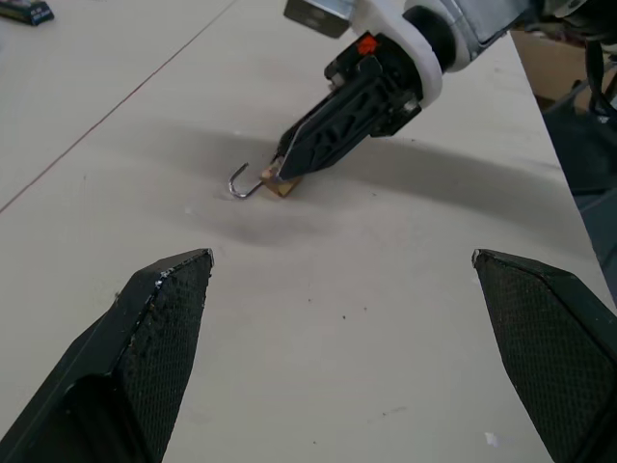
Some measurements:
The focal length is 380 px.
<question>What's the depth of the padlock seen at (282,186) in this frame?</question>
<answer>About 25.4 cm.</answer>
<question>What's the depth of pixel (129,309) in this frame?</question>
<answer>About 6.6 cm.</answer>
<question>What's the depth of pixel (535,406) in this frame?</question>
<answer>About 7.5 cm.</answer>
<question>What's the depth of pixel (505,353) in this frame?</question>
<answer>About 8.7 cm.</answer>
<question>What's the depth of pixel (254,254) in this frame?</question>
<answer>About 22.2 cm.</answer>
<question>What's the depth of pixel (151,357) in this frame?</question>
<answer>About 6.7 cm.</answer>
